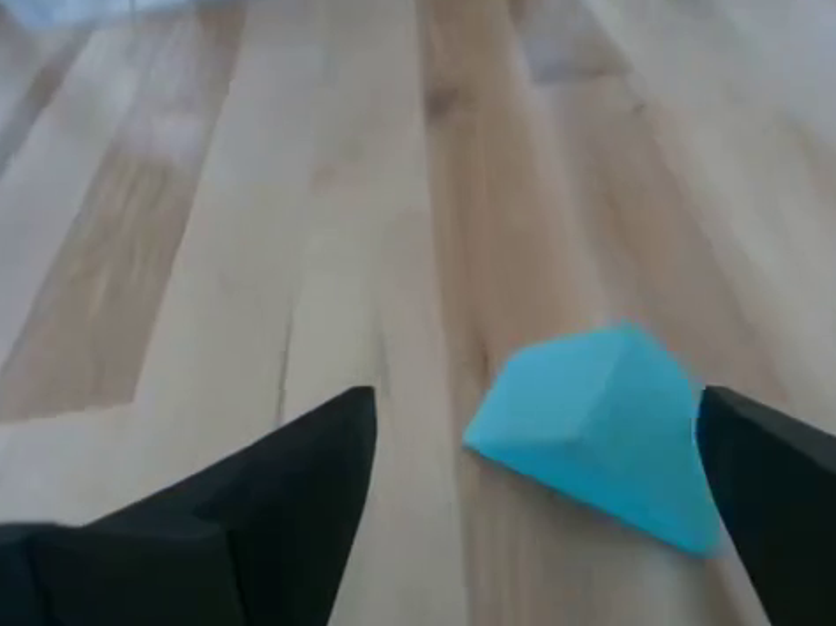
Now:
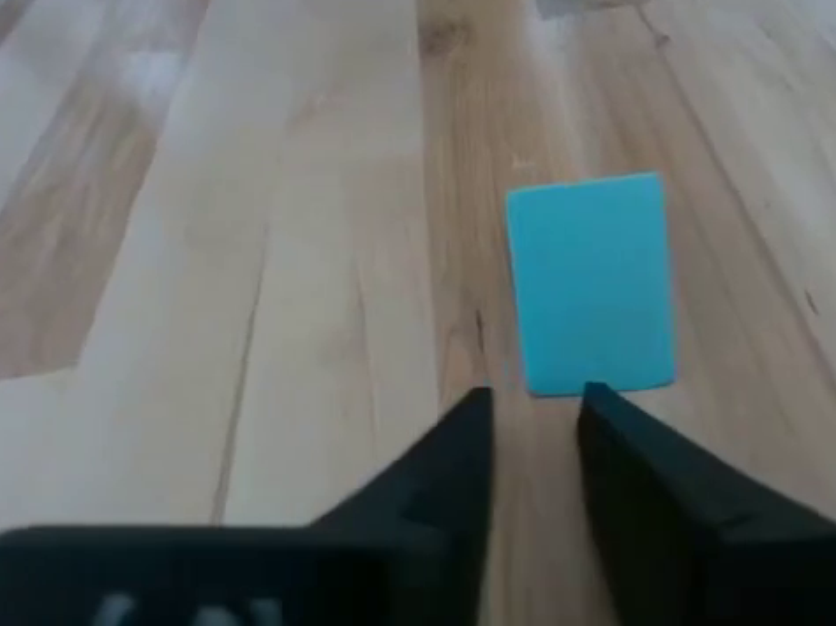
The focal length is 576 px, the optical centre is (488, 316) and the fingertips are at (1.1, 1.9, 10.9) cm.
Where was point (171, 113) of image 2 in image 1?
[204, 174]
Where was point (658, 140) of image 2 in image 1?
[640, 196]
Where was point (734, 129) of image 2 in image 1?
[705, 188]
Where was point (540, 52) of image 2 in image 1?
[534, 116]
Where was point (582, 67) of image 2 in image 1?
[571, 131]
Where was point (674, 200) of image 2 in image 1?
[656, 250]
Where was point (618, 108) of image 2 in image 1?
[603, 167]
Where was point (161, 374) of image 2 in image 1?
[208, 407]
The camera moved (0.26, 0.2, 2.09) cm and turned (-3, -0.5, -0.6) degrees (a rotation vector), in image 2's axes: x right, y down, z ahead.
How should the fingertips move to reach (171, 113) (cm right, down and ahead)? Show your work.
Match in image 1: (204, 174)
Lens distortion: small
Corrected for the turn = (204, 174) rotated by (3, 0.5, 0.6) degrees = (208, 139)
Parallax in x = 208 - 171 = 37 px
Pixels from centre = 208 - 488 = -280 px
Depth = (focal length * move right - pixels from centre * move ahead) / parallax = (576 * 0.26 - (-280) * 2.09) / 37 = (149.76 - (-585.2)) / 37 = 734.96 / 37 = 19.9 cm
Right of the camera ≈ -11.1 cm
Down from the camera ≈ -7.1 cm
From the fingertips = (right, down, depth) - fingertips = (-11.1, -7.1, 19.9) - (1.1, 1.9, 10.9) = (-12.2, -9.0, 9.0) cm
Between the fingers? no
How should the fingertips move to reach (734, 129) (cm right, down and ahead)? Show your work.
Match in image 1: (705, 188)
Lens distortion: small
Corrected for the turn = (705, 188) rotated by (3, 0.5, 0.6) degrees = (715, 158)
Parallax in y = 158 - 129 = 29 px
Pixels from centre = 158 - 316 = -158 px
Depth = (focal length * move down - pixels from centre * move ahead) / parallax = (576 * 0.2 - (-158) * 2.09) / 29 = (115.2 - (-330.22)) / 29 = 445.42 / 29 = 15.4 cm
Right of the camera = (x - centre x) * depth / focal length = (734 - 488) * 15.4 / 576 = 6.6 cm
Down from the camera = (y - centre y) * depth / focal length = (129 - 316) * 15.4 / 576 = -5.0 cm
From the fingertips = (right, down, depth) - fingertips = (6.6, -5.0, 15.4) - (1.1, 1.9, 10.9) = (5.5, -6.9, 4.5) cm
Between the fingers? no
